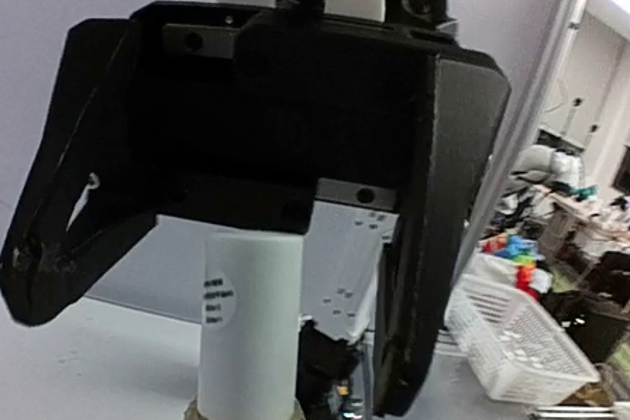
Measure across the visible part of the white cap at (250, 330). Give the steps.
Real span ≈ 1.6 cm
Endpoints: (201, 328), (297, 332)
Apparent span = √((297 - 201)² + (332 - 328)²) = 96 px
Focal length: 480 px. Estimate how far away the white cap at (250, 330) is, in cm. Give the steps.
Depth = focal length · real span / apparent span = 480 · 1.6 / 96 = 8.0 cm
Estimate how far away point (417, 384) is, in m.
0.071
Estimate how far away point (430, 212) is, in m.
0.084
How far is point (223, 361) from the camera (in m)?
0.076
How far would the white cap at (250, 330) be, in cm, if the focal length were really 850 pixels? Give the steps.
Depth = focal length · real span / apparent span = 850 · 1.6 / 96 = 14.2 cm
